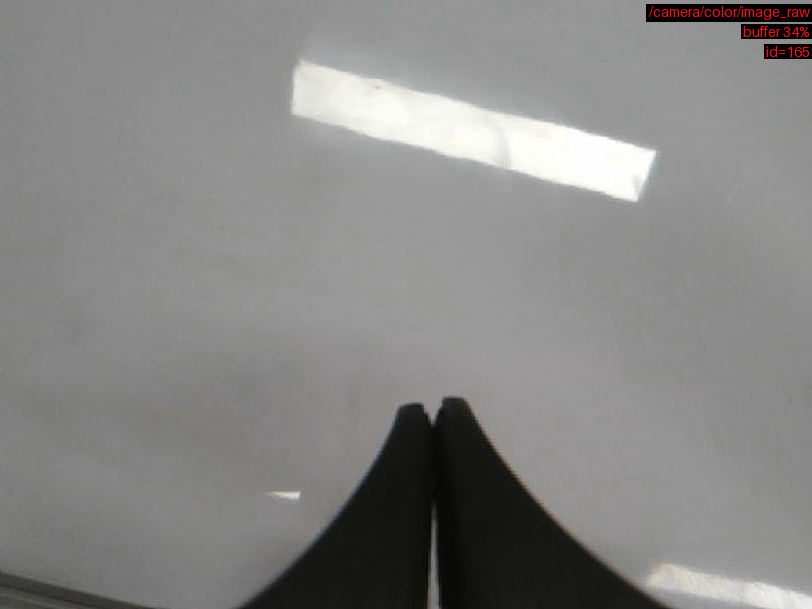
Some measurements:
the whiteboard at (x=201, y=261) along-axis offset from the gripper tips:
86 millimeters
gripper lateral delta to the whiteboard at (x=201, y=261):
68 millimeters left
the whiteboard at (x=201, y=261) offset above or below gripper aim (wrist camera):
6 millimeters up
